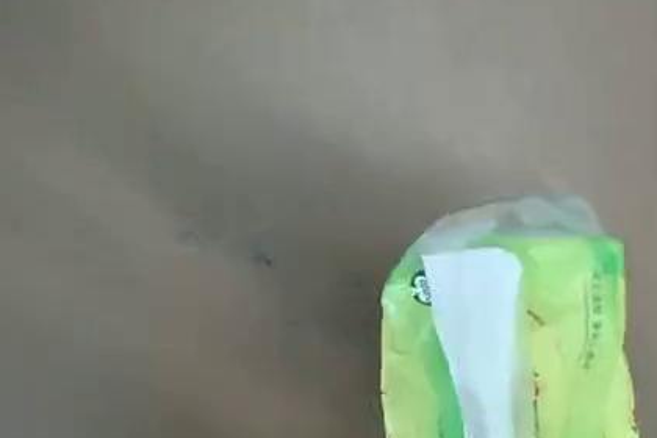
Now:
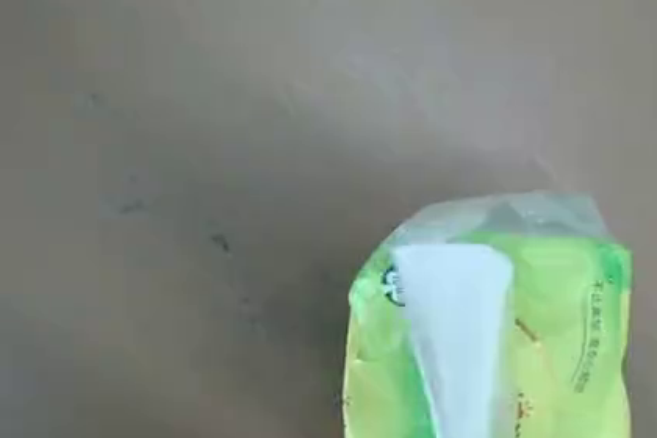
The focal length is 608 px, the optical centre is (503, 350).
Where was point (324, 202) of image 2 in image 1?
[352, 219]
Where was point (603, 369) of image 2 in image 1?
[606, 348]
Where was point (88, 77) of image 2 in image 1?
[145, 126]
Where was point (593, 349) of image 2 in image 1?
[596, 331]
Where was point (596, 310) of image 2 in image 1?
[596, 297]
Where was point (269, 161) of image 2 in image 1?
[303, 187]
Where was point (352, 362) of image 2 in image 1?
[388, 357]
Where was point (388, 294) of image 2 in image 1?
[416, 296]
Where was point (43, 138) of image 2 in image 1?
[109, 182]
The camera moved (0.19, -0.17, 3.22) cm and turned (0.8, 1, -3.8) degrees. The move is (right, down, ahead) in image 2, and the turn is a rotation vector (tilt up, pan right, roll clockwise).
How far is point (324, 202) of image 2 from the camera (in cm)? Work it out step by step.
Same point in image 1: (352, 219)
Lens distortion: small
Without the rotation = (352, 219) rotated by (-0.8, -1, 3.8) degrees = (350, 217)
Parallax in x = 350 - 324 = 26 px
Pixels from centre = 350 - 503 = -153 px
Depth = (focal length × move right - pixels from centre × move ahead) / parallax = (608 × 0.19 - (-153) × 3.22) / 26 = (115.52 - (-492.66)) / 26 = 608.18 / 26 = 23.4 cm
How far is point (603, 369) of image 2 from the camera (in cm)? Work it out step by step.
Same point in image 1: (606, 348)
Lens distortion: small
Without the rotation = (606, 348) rotated by (-0.8, -1, 3.8) degrees = (595, 363)
Parallax in x = 595 - 603 = -8 px, too small to triangulate
Estimated depth ≈ 20.5 cm
